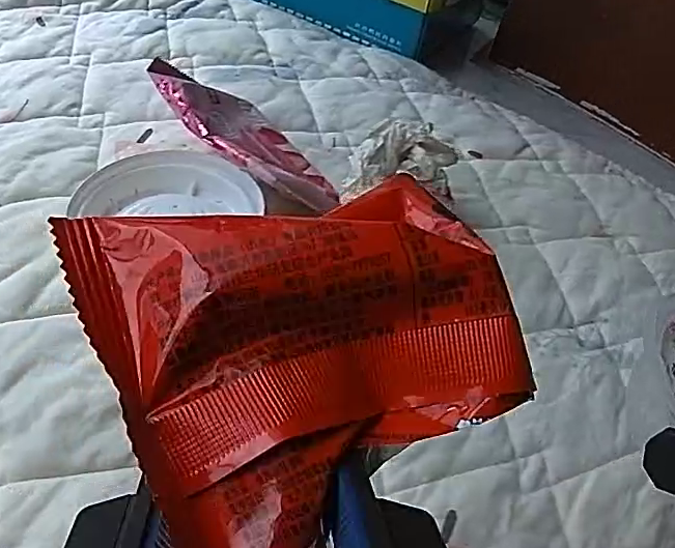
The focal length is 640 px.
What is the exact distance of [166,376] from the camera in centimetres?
10.6

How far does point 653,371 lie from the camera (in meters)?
0.167

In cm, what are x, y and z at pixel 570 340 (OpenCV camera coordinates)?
(12.3, 3.3, 31.8)

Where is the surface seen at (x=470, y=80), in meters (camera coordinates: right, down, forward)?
(0.112, -0.158, 0.501)

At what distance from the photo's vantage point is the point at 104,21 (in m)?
0.448

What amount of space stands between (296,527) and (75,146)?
1.003 ft

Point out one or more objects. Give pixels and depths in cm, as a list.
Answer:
- red wrapper (303,338): 11.7 cm

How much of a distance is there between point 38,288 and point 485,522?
222 millimetres

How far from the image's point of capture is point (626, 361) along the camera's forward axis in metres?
0.316

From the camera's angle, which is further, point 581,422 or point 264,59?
point 264,59

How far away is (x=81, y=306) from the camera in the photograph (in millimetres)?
109

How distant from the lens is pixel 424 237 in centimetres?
12.7

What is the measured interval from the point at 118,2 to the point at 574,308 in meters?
0.412

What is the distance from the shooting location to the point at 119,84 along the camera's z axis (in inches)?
15.49

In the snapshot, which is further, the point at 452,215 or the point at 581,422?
the point at 581,422

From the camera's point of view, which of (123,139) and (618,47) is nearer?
(123,139)

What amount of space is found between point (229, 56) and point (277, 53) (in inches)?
1.48

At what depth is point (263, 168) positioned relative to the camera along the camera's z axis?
0.299 metres
